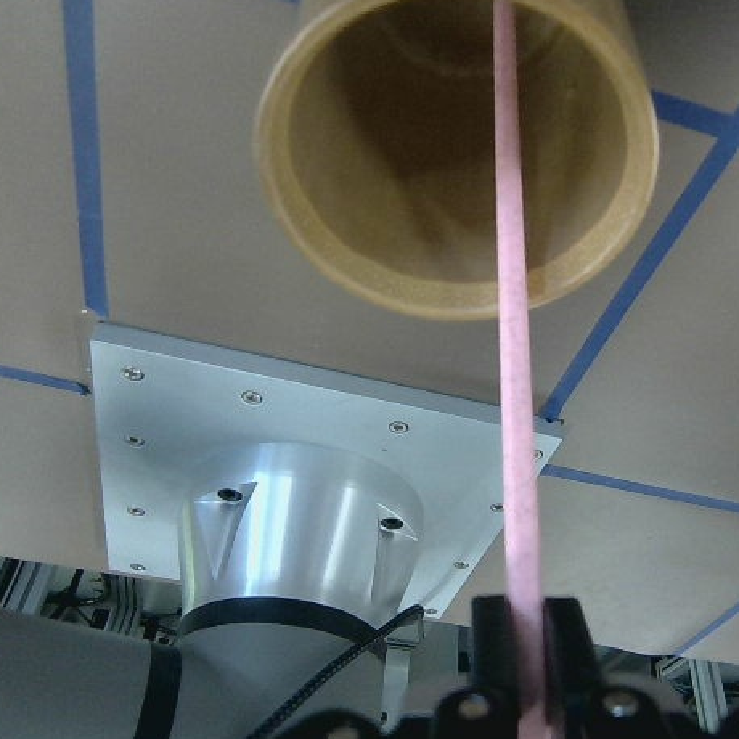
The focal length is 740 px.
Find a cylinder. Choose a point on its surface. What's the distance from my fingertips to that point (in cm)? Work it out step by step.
Where the fingertips would meet: at (524, 648), depth ≈ 16.0 cm
Cylinder: at (373, 142), depth ≈ 20.5 cm
Forward = object depth − fingertip depth = 20.5 − 16.0 = 4.5 cm
Right of the fingertips ≈ -3.9 cm
Down from the fingertips ≈ -12.3 cm
Distance = √(forward² + right² + down²) = √(4.5² + (-3.9)² + (-12.3)²) = 13.7 cm
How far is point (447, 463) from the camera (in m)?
0.434
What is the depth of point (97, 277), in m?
0.343
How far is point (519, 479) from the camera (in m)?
0.163
